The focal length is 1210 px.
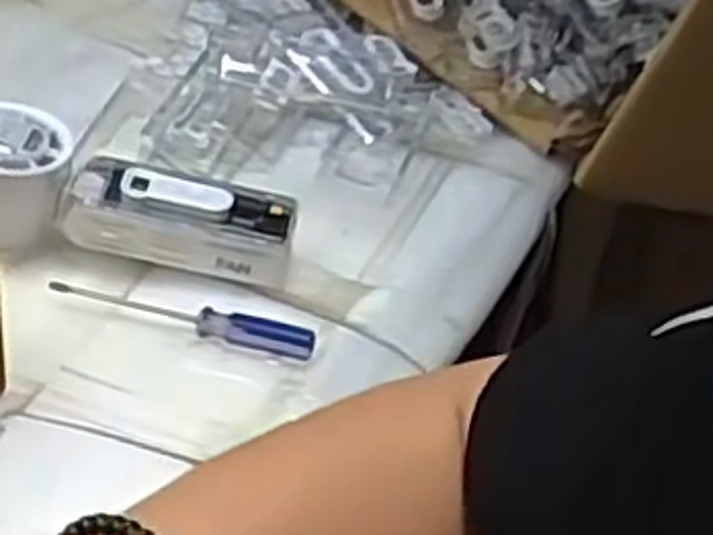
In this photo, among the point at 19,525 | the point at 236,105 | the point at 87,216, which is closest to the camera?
the point at 19,525

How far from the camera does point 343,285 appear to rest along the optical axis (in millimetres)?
588

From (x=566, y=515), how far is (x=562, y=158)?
1.267ft

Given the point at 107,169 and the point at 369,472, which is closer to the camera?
the point at 369,472

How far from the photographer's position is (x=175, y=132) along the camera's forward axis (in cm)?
67.1

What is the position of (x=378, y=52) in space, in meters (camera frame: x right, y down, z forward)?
(0.013, -0.133, 0.758)

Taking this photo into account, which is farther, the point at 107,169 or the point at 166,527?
the point at 107,169

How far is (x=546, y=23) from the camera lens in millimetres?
763

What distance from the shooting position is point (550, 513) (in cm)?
36.1

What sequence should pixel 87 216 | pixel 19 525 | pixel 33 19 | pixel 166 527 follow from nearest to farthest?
pixel 166 527 → pixel 19 525 → pixel 87 216 → pixel 33 19

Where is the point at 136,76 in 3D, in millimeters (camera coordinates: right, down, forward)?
(-134, -116, 738)

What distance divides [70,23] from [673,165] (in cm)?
40.2

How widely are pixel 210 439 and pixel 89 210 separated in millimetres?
129

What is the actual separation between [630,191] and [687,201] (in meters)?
0.039

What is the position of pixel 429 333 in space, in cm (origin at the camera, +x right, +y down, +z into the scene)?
(3.4, 3.1, 57.5)

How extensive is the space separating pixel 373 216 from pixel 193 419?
0.589 feet

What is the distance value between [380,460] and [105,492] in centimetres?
13.2

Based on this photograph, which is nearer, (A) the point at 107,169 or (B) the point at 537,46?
(A) the point at 107,169

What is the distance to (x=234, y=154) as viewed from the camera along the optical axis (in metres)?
0.668

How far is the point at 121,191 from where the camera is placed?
22.41 inches

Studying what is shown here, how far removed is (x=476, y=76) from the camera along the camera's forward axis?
747 millimetres

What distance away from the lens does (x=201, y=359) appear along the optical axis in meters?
0.532

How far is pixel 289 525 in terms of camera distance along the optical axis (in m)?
0.361
